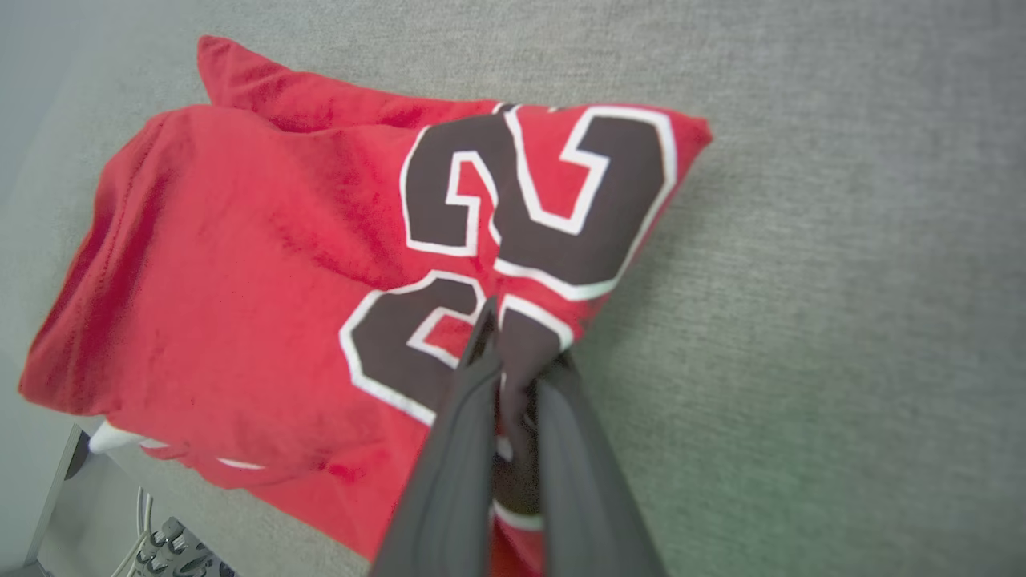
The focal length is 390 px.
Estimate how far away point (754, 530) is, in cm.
9.4
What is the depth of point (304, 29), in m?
0.208
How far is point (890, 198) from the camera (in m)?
0.094
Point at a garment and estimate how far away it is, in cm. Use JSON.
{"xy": [241, 264], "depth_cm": 12.6}
